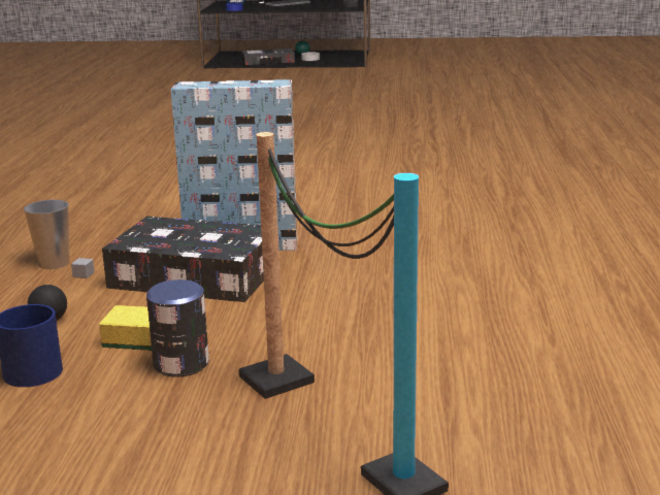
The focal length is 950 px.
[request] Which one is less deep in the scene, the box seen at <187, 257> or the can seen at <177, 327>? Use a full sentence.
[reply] Between the box seen at <187, 257> and the can seen at <177, 327>, the lens is nearest to the can.
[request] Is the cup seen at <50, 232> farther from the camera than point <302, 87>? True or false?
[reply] false
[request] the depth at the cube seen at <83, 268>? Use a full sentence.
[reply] The distance between the lens and the cube seen at <83, 268> is 154 centimetres.
